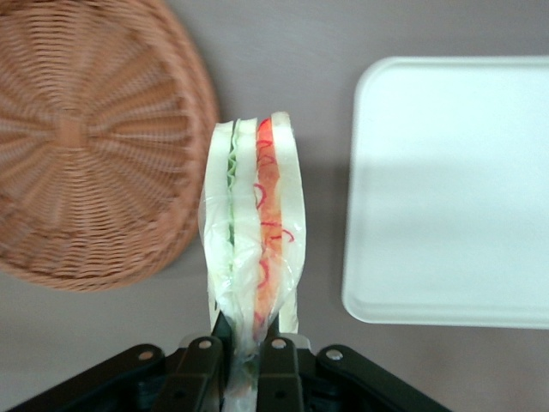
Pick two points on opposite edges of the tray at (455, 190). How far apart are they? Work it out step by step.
Real span: about 27.3 cm
Opposite edges: (445, 57), (445, 325)
Span in the image = 325 - 57 = 268 px
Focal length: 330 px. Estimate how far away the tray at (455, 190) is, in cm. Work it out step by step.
Depth = focal length * real span / span in the image = 330 * 27.3 / 268 = 33.6 cm
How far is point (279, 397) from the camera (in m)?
0.084
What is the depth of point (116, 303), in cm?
38.4
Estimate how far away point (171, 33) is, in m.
0.245
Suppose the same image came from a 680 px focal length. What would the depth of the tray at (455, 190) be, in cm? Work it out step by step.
Depth = focal length * real span / span in the image = 680 * 27.3 / 268 = 69.3 cm
